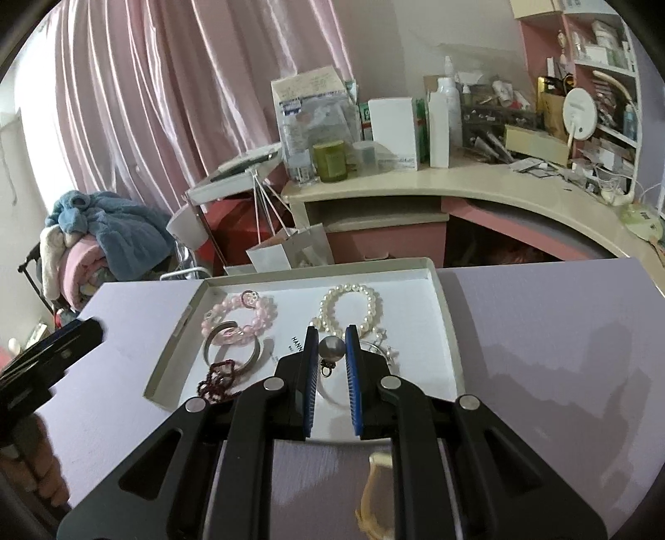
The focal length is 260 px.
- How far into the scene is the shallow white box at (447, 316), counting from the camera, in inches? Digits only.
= 8.3
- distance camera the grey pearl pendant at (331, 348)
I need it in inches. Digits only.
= 4.7
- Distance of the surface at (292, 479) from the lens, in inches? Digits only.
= 5.8
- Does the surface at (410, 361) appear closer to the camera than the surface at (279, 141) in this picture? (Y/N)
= Y
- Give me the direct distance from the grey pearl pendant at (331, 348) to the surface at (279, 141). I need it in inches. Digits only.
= 35.5
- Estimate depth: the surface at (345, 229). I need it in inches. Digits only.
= 24.9
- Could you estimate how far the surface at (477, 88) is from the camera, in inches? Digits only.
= 21.8
